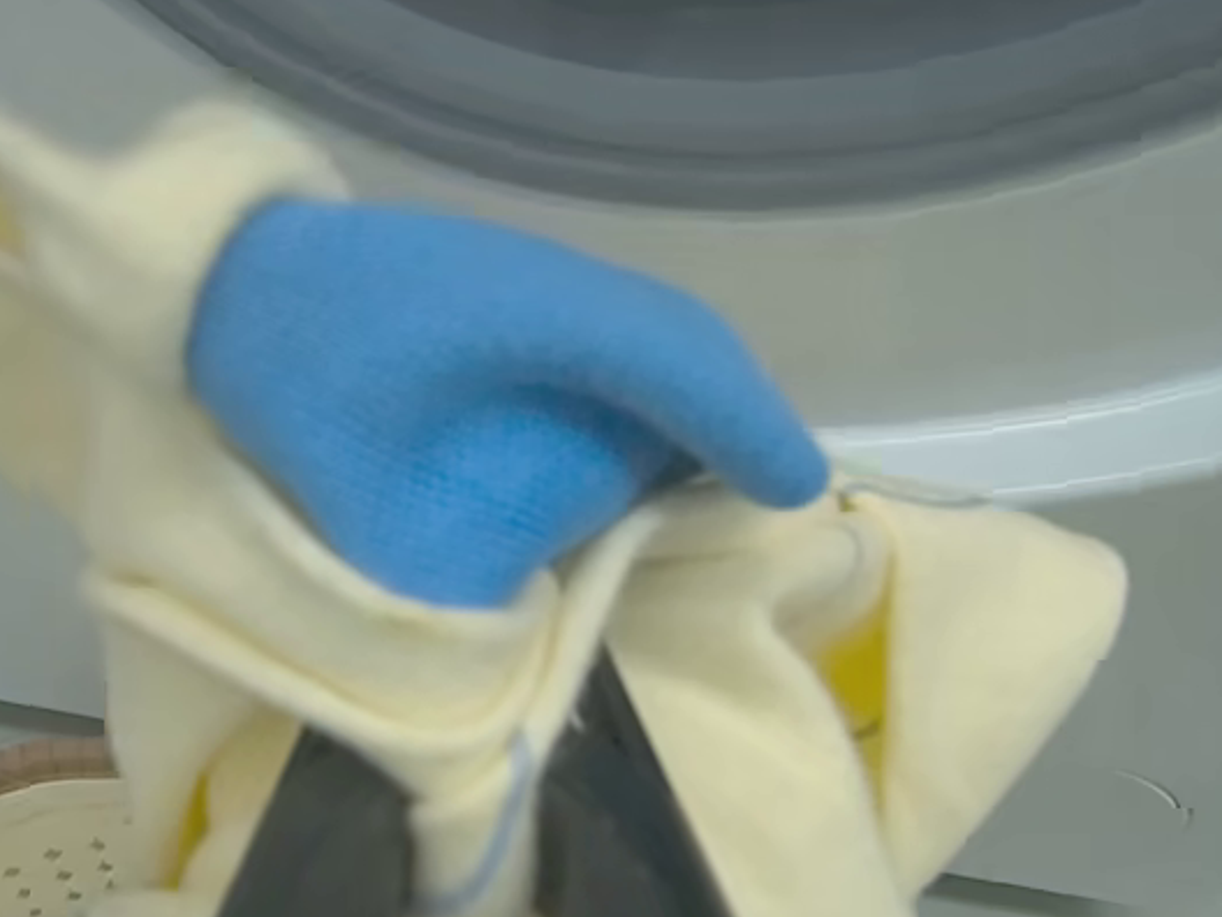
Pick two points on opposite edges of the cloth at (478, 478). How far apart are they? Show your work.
Real span ≈ 2.8 cm
Endpoints: (433, 604), (561, 249)
Apparent span = √((561 - 433)² + (604 - 249)²) = 377 px
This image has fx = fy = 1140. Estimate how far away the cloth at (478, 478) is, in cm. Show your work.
Depth = focal length · real span / apparent span = 1140 · 2.8 / 377 = 8.5 cm
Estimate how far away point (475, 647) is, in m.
0.08
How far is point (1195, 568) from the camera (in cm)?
26.3
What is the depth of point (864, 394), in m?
0.26
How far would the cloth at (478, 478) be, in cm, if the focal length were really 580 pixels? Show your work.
Depth = focal length · real span / apparent span = 580 · 2.8 / 377 = 4.3 cm
